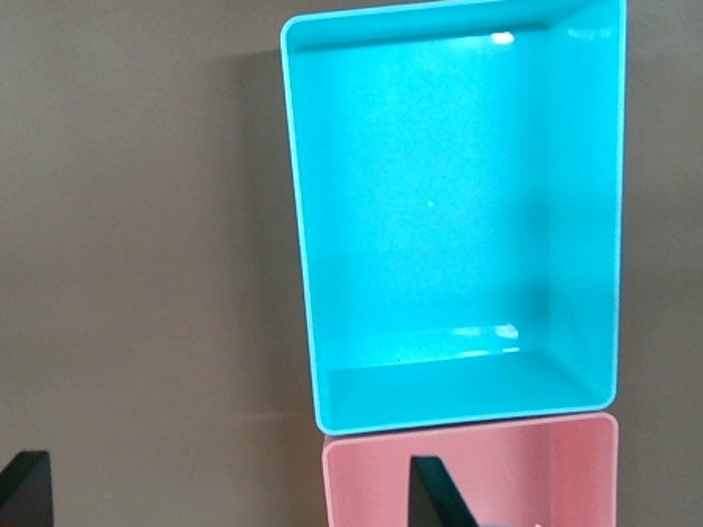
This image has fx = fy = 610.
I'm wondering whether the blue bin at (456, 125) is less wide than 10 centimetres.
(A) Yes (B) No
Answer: (B) No
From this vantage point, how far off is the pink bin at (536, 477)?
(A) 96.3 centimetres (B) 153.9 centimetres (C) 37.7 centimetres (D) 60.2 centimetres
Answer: (D) 60.2 centimetres
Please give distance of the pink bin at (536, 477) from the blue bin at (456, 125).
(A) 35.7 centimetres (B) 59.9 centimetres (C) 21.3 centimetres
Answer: (A) 35.7 centimetres
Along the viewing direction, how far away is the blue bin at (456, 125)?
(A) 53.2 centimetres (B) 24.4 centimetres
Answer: (A) 53.2 centimetres
